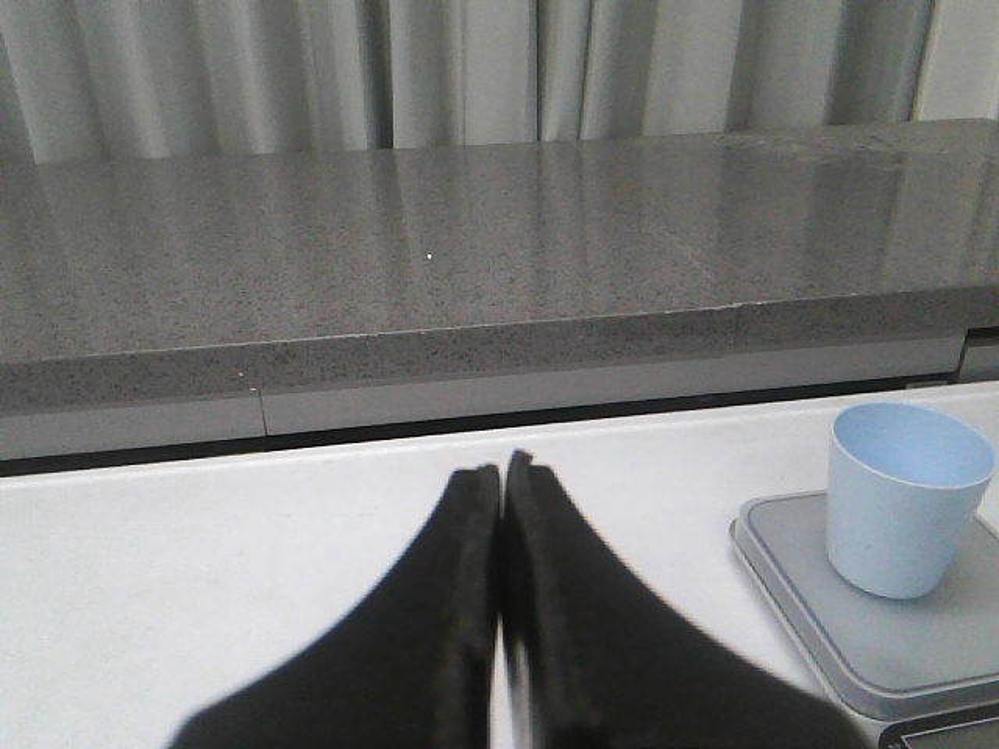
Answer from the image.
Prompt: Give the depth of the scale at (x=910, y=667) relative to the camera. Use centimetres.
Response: approx. 36.5 centimetres

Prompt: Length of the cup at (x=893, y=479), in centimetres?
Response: approx. 9.9 centimetres

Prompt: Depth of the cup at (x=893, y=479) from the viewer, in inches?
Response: approx. 14.0 inches

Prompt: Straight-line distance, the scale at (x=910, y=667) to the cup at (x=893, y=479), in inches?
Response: approx. 3.6 inches

